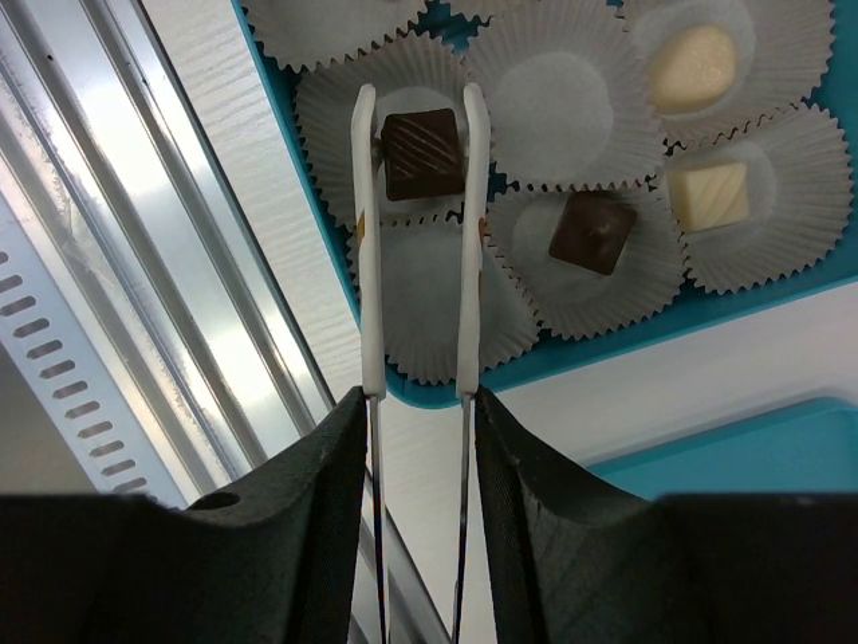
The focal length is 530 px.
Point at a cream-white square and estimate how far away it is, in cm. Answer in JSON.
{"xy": [708, 195], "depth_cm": 20.2}
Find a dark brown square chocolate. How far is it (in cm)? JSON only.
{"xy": [424, 154], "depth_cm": 16.4}
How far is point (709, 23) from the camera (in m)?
0.190
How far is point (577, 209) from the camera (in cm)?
20.1
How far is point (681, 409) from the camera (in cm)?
24.7
